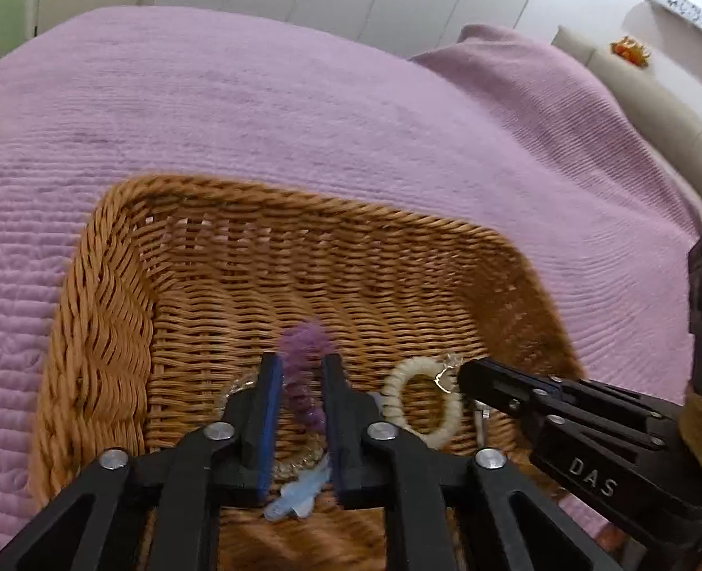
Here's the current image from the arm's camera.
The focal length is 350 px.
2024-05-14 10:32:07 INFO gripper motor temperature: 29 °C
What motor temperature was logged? 29 °C
What is the Euclidean distance between the brown wicker basket at <101, 316> and the point at <444, 366> (mm)? Just the number. 180
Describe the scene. A black gripper reaches into a basket resting on a lilac ribbed cover. Inside are a few small items, including a fuzzy purple piece, a cream ring and a light blue item. A pale wall and a beige padded shape are visible behind.
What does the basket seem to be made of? It seems to be made of woven wicker.
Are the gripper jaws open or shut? The jaws are slightly open.
